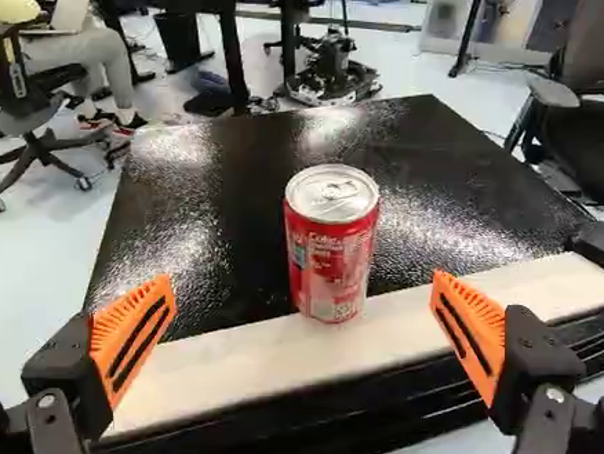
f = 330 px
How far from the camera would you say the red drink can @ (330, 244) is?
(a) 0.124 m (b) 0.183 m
b
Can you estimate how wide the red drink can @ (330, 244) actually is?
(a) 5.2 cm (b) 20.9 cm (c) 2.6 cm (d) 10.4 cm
a
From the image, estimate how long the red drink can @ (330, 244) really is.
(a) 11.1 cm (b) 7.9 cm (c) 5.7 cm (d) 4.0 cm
a
